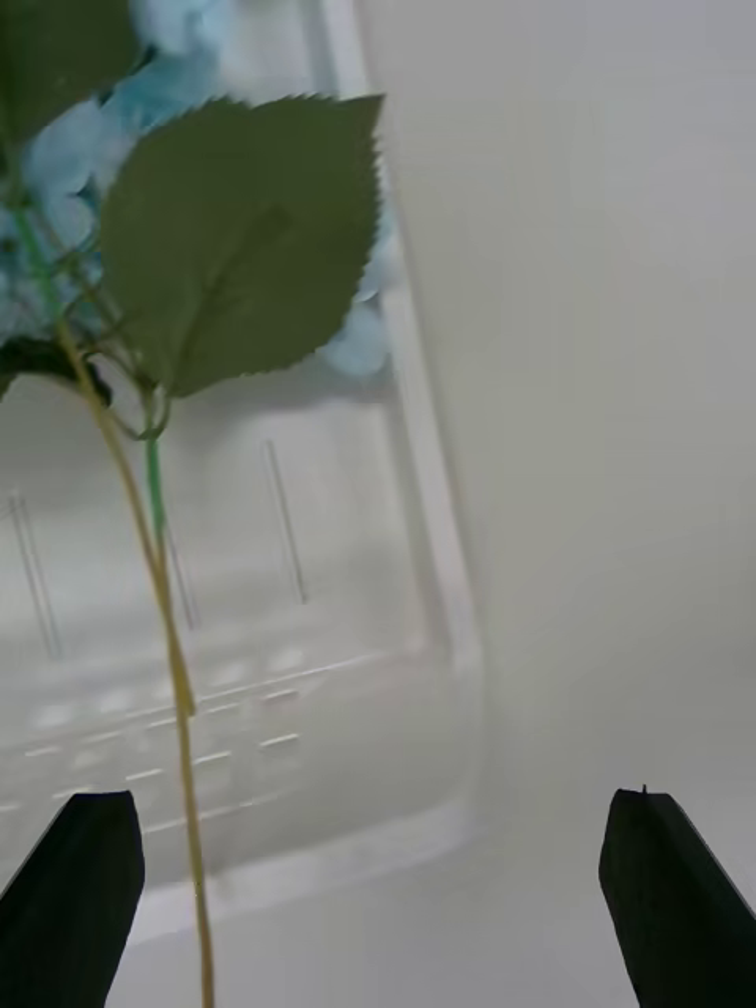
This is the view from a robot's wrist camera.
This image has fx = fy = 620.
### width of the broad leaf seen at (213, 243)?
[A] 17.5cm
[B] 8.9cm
B

